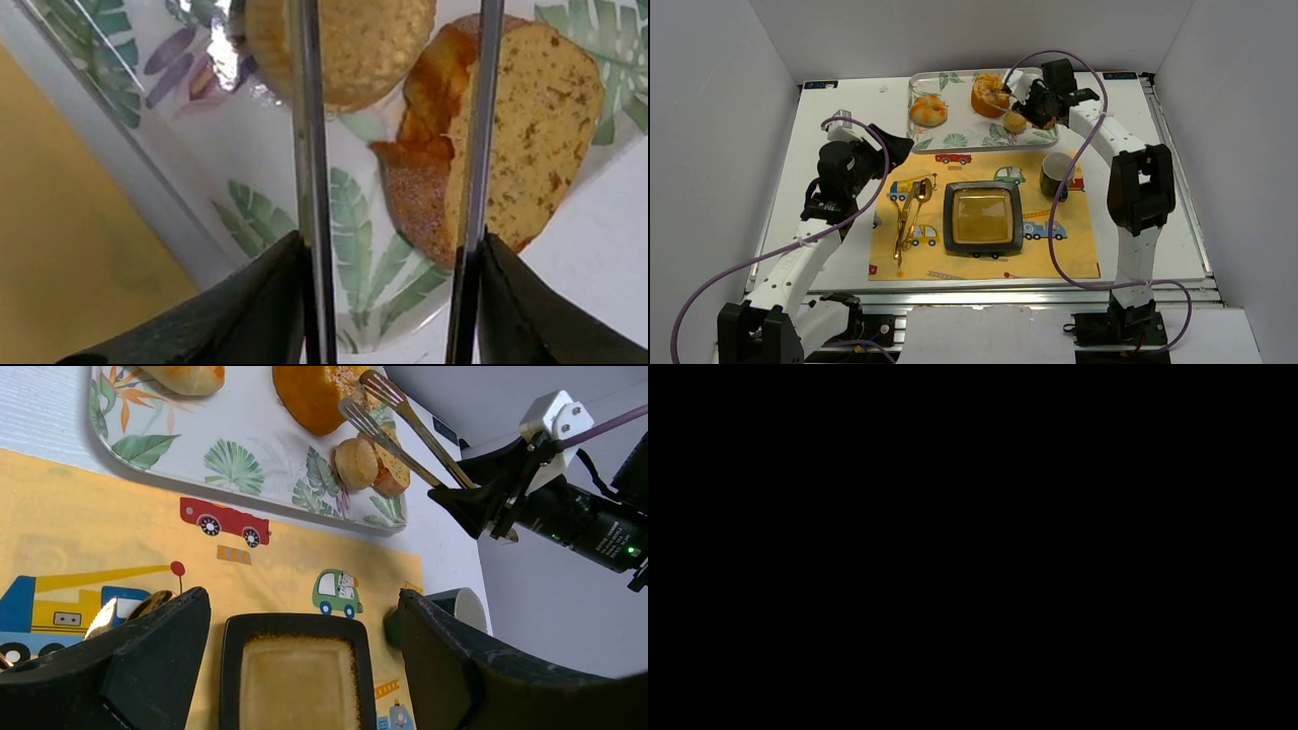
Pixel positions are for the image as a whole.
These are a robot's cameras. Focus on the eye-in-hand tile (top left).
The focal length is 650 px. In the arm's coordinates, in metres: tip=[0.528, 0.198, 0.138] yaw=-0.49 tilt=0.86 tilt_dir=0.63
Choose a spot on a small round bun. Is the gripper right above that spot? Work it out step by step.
Small round bun: pixel (369, 7)
Spot straight below the gripper: (268, 179)
Error right in the picture: about 0.024 m
Error up in the picture: about 0.061 m
Picture right, in the arm's axes = (cos(yaw), sin(yaw)) = (cos(-0.49), sin(-0.49)) = (0.882, -0.471)
Picture up, in the arm's axes = (-sin(yaw), cos(yaw)) = (0.471, 0.882)
Move = error right * picture right + error up * picture up = 0.024 * (0.882, -0.471) + 0.061 * (0.471, 0.882) = (0.050, 0.042) m
Target = tip + move = (0.528, 0.198) + (0.050, 0.042) = (0.578, 0.240) m
Length of the move = sqrt(0.050^2 + 0.042^2) = 0.065 m
Lined up (within 0.02 m)? 0.065 >= 0.02, so no
